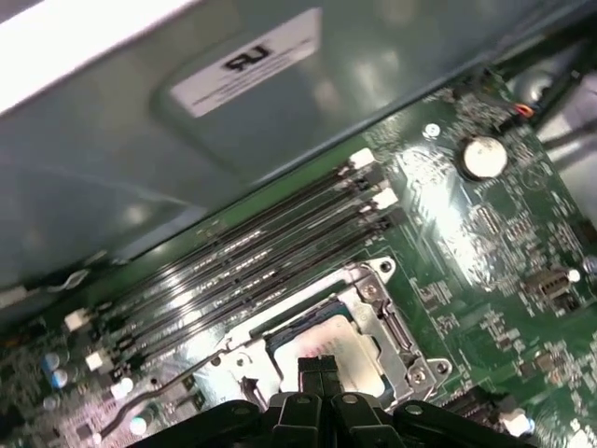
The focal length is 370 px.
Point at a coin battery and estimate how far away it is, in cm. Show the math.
Location: (484, 156)
Edges: (459, 159), (507, 159)
Span in pixels = 507 − 459 = 48 px
Real span ≈ 2.2 cm
Distance = focal length × real span ÷ span in pixels = 370 × 2.2 ÷ 48 = 17.0 cm
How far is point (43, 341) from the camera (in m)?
0.182
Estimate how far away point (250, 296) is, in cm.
17.9
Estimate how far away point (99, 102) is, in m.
0.058
